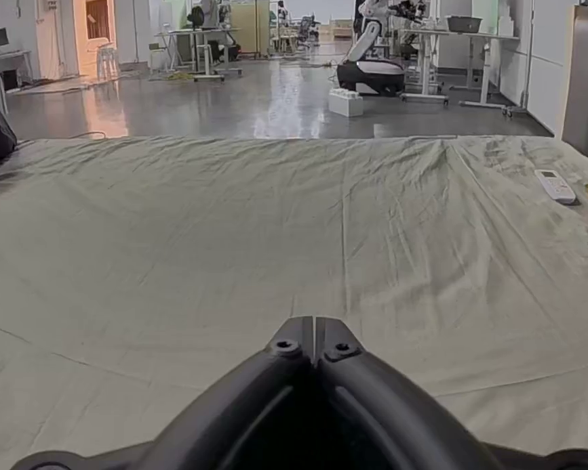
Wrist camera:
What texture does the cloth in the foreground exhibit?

The cloth is marked by wrinkles and creases.

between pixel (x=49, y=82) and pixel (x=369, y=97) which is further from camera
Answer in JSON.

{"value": "pixel (x=49, y=82)"}

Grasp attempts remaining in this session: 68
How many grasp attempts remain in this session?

There are 68 grasp attempts remaining in this session.

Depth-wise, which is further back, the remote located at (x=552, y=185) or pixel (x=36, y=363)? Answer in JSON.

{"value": "remote located at (x=552, y=185)"}

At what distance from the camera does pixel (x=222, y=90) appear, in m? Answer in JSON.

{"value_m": 4.60}

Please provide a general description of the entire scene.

A dark two-fingered gripper extends over a surface covered with a pale, wrinkled cloth, with a small handheld device near the right edge. Beyond the cloth is a large indoor workspace with a shiny grey floor, several desks and assorted equipment. A warmly lit doorway is visible at the upper left.

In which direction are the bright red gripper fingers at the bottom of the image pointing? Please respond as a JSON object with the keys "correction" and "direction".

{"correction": "The gripper fingers are black or dark grey, not bright red.", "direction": "away from the camera, towards the top of the image"}

